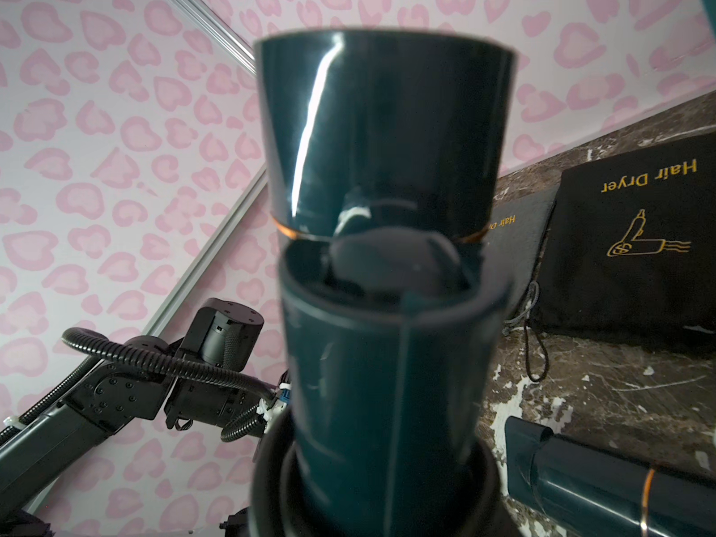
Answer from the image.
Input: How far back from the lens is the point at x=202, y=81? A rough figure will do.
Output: Approximately 74 centimeters.
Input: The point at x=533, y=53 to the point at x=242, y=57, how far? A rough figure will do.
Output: Approximately 65 centimeters.
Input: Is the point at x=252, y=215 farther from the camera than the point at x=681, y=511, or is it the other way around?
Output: The point at x=252, y=215.
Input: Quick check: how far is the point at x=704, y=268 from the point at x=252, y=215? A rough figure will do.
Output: Approximately 78 centimeters.
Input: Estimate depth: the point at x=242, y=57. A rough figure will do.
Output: Approximately 75 centimeters.
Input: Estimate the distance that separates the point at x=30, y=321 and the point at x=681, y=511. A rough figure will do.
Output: Approximately 91 centimeters.
